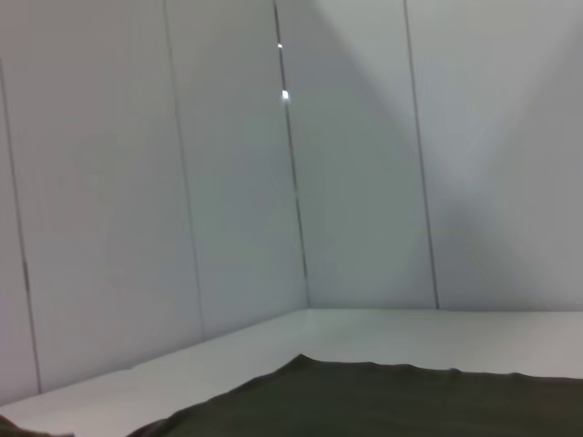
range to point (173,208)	4.0 ft.
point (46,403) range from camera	2.9 ft.
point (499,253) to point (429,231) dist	0.5 ft.
